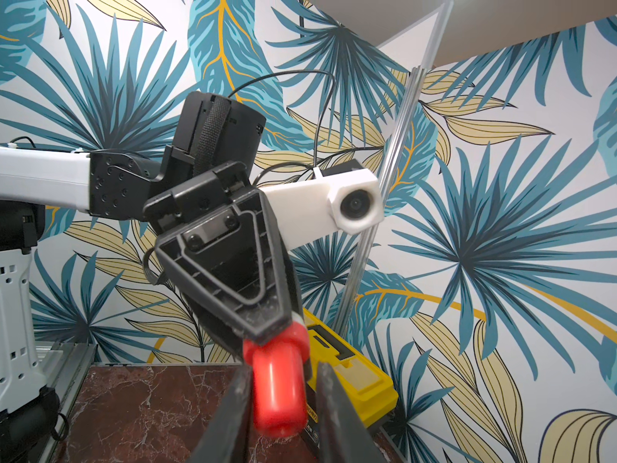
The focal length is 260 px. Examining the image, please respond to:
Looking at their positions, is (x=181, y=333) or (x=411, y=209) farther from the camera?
(x=411, y=209)

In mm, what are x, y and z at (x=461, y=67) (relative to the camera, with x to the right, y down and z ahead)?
(408, -411, 736)

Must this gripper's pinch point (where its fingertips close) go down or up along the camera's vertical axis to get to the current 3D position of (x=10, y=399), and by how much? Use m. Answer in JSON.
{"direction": "down", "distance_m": 0.152}

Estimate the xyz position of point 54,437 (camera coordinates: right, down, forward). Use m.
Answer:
(-0.434, 0.329, 0.407)

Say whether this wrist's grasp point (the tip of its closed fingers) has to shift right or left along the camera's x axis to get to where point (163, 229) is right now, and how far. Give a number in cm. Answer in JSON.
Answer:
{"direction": "left", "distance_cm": 7.5}

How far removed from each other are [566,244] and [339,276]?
0.56 metres

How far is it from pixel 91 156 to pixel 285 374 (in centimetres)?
25.9

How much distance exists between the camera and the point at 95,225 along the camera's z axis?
56.4cm

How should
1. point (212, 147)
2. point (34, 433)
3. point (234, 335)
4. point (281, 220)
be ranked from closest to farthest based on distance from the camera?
point (234, 335), point (281, 220), point (212, 147), point (34, 433)

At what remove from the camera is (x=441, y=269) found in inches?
27.34

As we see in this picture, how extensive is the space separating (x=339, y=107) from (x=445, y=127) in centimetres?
29.4

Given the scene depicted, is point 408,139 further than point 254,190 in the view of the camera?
Yes

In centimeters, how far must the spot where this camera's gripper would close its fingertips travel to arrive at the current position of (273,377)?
1.1

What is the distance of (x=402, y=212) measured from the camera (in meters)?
0.82

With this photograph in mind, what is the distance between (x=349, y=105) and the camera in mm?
771

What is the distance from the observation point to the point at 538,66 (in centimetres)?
59.0

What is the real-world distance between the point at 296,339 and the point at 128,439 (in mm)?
600

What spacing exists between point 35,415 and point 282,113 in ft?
2.32

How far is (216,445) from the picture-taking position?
0.06m

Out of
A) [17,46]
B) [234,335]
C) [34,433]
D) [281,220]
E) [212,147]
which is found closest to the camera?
[234,335]

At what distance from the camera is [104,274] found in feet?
1.96

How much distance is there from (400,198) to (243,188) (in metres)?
0.76

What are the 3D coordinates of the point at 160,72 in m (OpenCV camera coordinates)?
(-0.331, -0.333, 0.547)

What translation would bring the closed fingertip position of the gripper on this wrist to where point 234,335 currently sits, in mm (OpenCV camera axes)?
(-29, 0, 33)

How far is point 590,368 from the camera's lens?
467mm

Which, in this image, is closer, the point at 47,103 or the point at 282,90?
the point at 47,103

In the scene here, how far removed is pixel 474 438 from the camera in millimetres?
576
